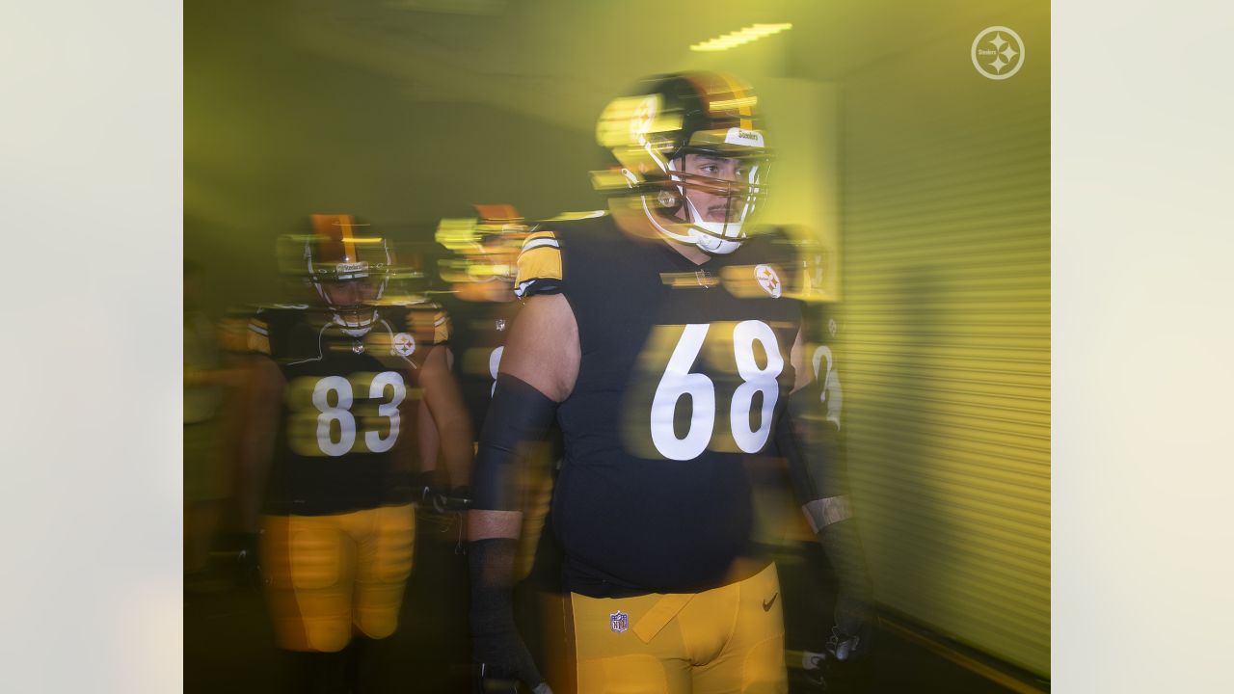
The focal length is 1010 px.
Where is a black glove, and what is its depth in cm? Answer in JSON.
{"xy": [498, 619], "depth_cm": 166.8}
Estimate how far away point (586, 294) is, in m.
1.721
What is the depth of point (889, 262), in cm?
189.3
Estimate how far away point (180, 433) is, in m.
1.615
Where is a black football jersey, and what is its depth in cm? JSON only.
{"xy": [660, 402], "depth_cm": 175.4}
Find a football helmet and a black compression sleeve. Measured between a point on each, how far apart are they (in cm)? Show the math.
Football helmet: pixel (680, 135), depth ≈ 174.5 cm
Black compression sleeve: pixel (507, 441), depth ≈ 168.4 cm
Difference across the image ≈ 60.2 cm
Depth difference = 174.5 − 168.4 = 6.1 cm
Distance = √(difference across the image² + depth difference²) = √(60.2² + 6.1²) = 60.5 cm
